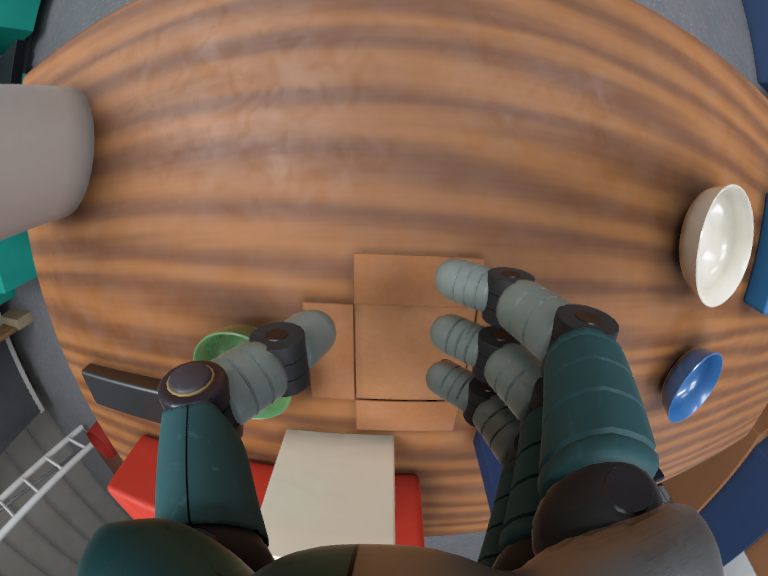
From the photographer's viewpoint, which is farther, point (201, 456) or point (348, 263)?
point (348, 263)

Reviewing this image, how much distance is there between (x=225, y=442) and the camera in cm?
9.4

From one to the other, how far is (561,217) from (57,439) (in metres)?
4.262

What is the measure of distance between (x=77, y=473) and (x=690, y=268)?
4.655m

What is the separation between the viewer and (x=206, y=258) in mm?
289

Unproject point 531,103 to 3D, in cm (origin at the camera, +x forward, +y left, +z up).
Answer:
(23.0, -13.2, 16.5)

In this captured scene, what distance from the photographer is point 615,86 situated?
0.213 m

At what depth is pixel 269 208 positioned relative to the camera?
0.889ft

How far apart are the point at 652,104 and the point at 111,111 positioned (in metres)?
0.598

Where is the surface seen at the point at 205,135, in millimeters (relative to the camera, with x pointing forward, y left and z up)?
(243, 169, 144)

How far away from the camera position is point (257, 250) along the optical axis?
11.26 inches

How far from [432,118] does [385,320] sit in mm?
191

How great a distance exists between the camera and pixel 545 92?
8.84 inches

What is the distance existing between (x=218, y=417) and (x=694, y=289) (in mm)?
441

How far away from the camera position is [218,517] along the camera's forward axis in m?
0.064

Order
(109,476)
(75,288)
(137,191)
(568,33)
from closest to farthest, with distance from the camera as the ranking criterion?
(568,33) → (137,191) → (75,288) → (109,476)

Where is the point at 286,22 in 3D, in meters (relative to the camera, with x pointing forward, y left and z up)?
(0.204, 0.087, 0.238)

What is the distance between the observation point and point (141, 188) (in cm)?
26.0

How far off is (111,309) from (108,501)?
14.797 feet

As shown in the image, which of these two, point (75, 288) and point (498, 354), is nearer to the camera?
point (498, 354)

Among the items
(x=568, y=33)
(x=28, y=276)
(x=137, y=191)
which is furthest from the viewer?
(x=28, y=276)

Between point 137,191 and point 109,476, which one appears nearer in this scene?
point 137,191

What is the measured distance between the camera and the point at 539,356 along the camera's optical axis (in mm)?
122
